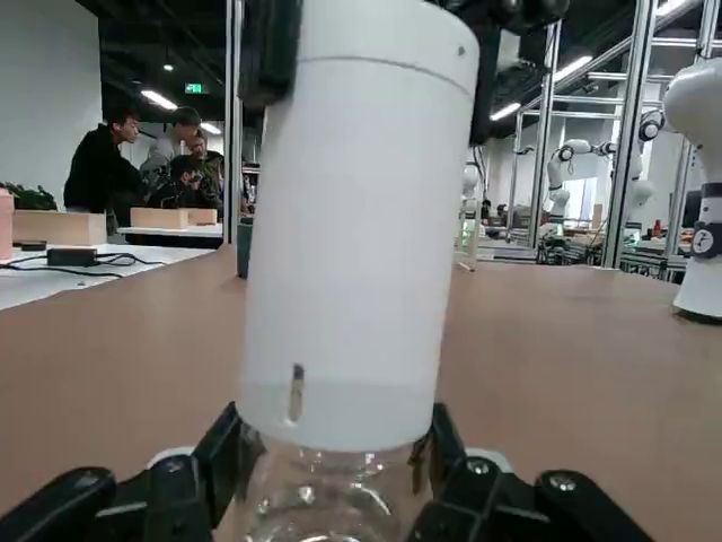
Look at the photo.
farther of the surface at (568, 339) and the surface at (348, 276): the surface at (568, 339)
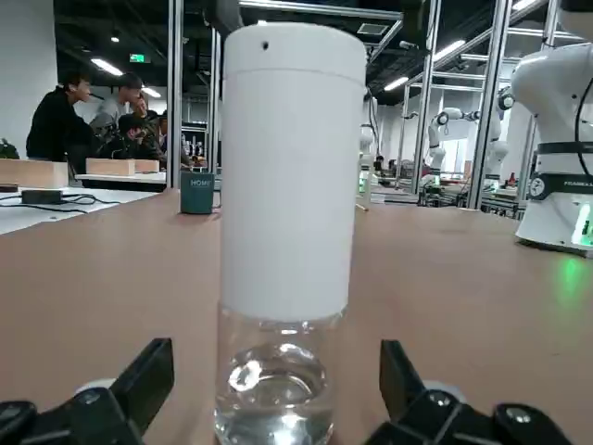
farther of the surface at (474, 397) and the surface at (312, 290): the surface at (474, 397)
